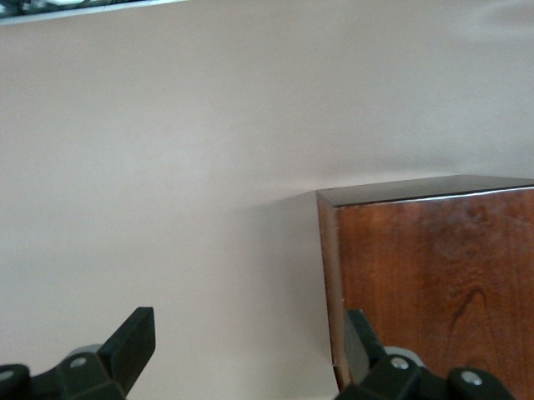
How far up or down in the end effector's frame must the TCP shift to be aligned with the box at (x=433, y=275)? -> 4.2 cm down
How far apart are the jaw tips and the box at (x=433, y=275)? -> 29.9 cm
